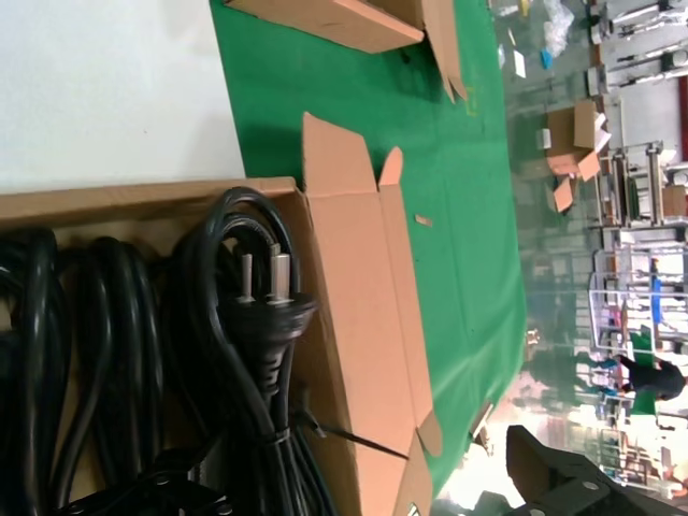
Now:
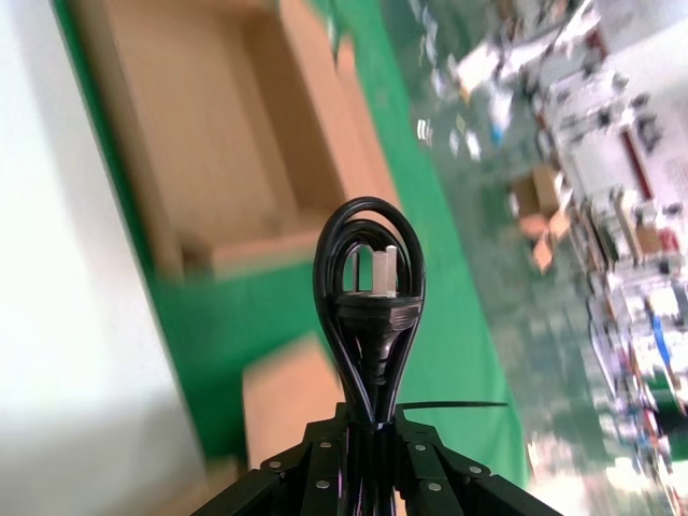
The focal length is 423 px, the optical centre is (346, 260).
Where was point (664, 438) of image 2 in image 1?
[632, 393]
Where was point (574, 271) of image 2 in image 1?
[589, 222]
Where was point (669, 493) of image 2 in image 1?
[621, 440]
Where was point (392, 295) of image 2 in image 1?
moved
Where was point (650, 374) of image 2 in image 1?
[637, 334]
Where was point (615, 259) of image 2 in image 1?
[633, 217]
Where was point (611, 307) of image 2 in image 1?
[615, 264]
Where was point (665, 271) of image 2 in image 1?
[680, 239]
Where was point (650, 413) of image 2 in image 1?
[625, 369]
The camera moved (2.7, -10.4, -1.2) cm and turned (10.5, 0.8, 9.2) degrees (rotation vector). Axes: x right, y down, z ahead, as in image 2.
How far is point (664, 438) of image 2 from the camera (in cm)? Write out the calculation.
Same point in image 1: (632, 393)
Lens distortion: small
Without the rotation = (632, 393) rotated by (-10.5, -0.8, -9.2) degrees = (667, 430)
Shift in y = 430 - 438 = -8 px, too small to triangulate
Depth ≈ 465.2 cm
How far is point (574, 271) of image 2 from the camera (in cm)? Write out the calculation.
Same point in image 1: (589, 222)
Lens distortion: small
Without the rotation = (589, 222) rotated by (-10.5, -0.8, -9.2) degrees = (576, 262)
Shift in y = 262 - 271 = -9 px, too small to triangulate
Depth ≈ 478.1 cm
